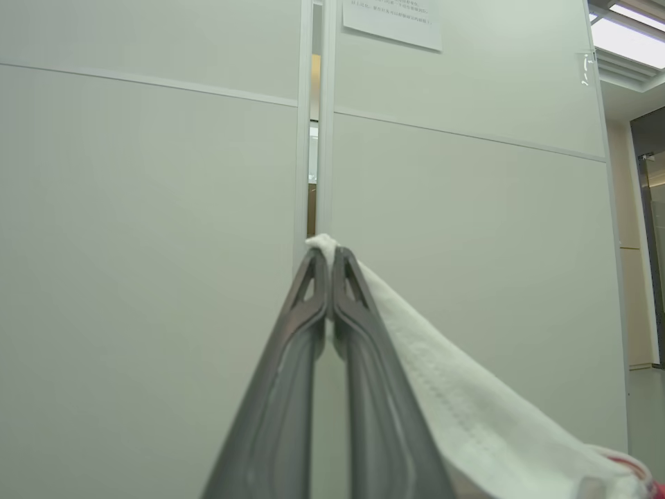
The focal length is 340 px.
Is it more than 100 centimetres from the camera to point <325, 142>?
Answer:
no
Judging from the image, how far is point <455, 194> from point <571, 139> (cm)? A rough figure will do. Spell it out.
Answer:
forty-nine centimetres
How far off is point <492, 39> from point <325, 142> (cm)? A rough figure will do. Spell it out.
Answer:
sixty-five centimetres
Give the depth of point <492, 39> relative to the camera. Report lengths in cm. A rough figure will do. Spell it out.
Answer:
ninety-eight centimetres
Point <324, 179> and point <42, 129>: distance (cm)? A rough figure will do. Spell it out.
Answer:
fifty-seven centimetres
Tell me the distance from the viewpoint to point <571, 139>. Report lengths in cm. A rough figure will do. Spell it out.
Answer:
one hundred five centimetres
